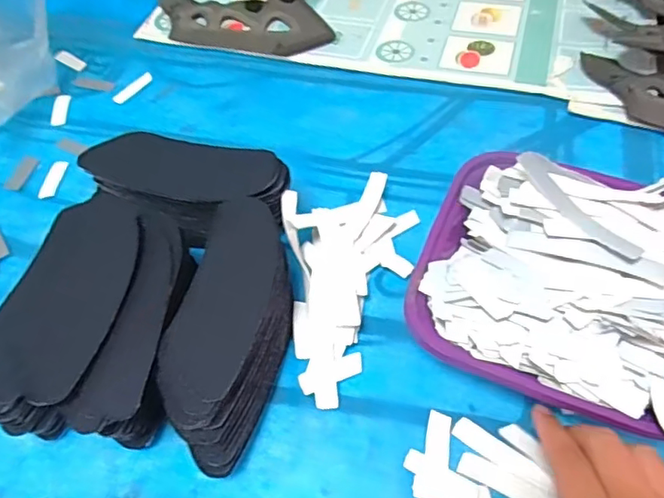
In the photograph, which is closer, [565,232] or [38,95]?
[565,232]

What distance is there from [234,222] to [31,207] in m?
0.232

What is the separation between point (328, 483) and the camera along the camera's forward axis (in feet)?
1.038

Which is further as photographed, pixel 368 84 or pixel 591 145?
pixel 368 84

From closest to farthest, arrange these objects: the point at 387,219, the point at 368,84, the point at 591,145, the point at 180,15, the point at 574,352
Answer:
the point at 574,352 → the point at 387,219 → the point at 591,145 → the point at 368,84 → the point at 180,15

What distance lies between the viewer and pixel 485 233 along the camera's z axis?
0.387 meters

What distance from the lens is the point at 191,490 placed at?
12.54 inches

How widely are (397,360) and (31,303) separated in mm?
240

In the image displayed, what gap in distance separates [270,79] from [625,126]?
342 millimetres

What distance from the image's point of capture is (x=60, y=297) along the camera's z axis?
0.350 metres

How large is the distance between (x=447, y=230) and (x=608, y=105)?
23.7 centimetres

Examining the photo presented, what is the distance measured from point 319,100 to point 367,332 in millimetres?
265

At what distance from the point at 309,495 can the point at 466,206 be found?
0.225 metres

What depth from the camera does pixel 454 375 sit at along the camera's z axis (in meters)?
0.354

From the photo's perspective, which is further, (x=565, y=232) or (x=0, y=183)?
(x=0, y=183)

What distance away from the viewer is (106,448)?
337 mm

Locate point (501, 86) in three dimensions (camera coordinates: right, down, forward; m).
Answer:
(0.165, -0.159, 0.531)

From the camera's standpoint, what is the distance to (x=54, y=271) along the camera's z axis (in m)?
0.355

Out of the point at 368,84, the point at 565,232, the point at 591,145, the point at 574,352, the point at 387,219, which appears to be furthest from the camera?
the point at 368,84

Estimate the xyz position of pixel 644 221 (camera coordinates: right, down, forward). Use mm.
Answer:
(211, -18, 367)

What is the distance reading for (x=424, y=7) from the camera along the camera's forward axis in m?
0.631

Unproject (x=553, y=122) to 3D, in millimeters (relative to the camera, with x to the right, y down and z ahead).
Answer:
(204, -116, 501)

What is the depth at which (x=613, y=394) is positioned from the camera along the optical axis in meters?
0.303
